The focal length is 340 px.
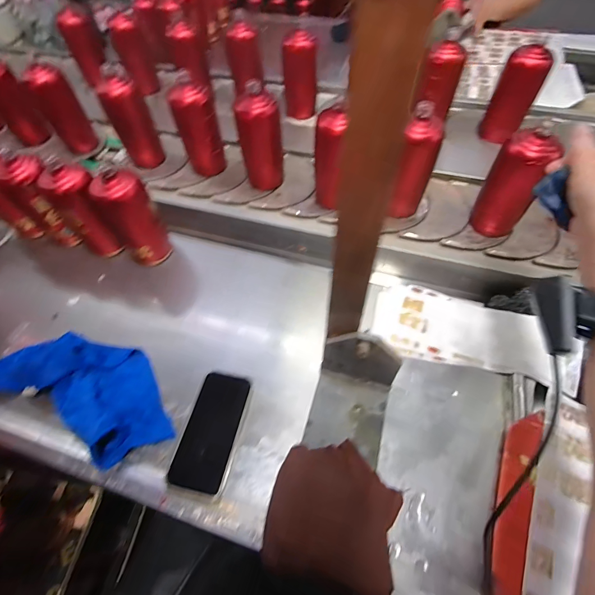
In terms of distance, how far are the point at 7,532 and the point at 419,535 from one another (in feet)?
2.304

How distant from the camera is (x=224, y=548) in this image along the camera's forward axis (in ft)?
1.533

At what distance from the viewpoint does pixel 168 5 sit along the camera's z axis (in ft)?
3.026

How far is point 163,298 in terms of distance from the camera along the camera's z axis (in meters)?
0.738

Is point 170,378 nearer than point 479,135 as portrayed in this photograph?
Yes

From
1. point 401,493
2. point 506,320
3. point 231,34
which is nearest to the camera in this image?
point 401,493

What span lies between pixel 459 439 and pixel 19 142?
1.150 m

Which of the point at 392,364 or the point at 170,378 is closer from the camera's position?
the point at 392,364

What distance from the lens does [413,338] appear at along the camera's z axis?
54.1 centimetres

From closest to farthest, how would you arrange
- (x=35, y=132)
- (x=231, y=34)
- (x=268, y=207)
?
(x=268, y=207), (x=231, y=34), (x=35, y=132)

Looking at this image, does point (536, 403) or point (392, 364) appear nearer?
point (392, 364)

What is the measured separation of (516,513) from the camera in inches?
15.53

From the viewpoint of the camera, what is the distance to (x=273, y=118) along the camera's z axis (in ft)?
1.995

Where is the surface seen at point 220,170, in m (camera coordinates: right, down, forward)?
(-0.170, -0.278, 0.745)

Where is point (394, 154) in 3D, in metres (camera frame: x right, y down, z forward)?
(0.064, -0.095, 0.225)

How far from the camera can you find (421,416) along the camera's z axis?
47.0 centimetres

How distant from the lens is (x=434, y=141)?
52.4 centimetres

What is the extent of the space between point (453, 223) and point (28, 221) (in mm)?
810

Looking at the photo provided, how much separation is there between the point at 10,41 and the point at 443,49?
143.5cm

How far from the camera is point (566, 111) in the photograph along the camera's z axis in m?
0.818

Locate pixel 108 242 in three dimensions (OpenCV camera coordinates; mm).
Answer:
(-350, -101, 626)

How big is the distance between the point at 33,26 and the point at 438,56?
124.7 centimetres

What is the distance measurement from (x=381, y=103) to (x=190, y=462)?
17.35 inches
